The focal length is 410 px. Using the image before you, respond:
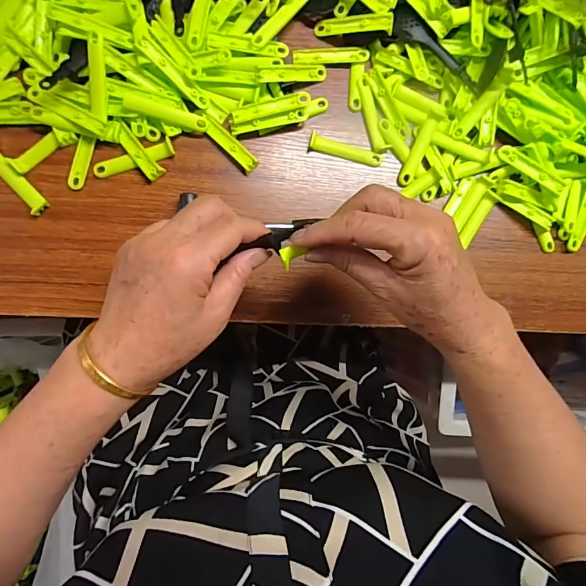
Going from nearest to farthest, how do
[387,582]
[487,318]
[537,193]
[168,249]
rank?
[387,582], [168,249], [487,318], [537,193]

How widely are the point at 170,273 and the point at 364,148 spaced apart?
0.864 feet

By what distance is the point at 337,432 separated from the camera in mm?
430

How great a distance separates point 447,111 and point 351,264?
0.815ft

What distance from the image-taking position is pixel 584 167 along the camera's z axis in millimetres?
435

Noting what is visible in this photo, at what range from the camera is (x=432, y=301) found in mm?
271

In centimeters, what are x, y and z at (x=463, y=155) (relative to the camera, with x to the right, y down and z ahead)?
(17.5, -14.1, 42.3)

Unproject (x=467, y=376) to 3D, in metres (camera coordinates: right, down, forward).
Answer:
(0.127, 0.060, 0.299)

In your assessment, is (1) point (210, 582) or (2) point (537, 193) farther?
(2) point (537, 193)

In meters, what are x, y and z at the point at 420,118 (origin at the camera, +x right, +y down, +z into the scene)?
(0.129, -0.176, 0.417)

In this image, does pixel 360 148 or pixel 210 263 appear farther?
pixel 360 148

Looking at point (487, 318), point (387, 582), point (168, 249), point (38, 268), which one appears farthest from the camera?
point (38, 268)

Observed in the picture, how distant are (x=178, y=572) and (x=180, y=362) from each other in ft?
0.379

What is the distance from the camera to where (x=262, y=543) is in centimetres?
22.5

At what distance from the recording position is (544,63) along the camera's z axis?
41.5cm

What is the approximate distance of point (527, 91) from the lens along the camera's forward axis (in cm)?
41.4

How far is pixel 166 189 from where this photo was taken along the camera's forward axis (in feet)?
1.295

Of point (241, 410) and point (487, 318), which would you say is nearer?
point (487, 318)

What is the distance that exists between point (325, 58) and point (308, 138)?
0.080 m

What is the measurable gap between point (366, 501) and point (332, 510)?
0.068 feet

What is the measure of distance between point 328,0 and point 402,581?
1.561 feet

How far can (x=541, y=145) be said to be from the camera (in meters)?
0.415

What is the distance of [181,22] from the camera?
15.01 inches
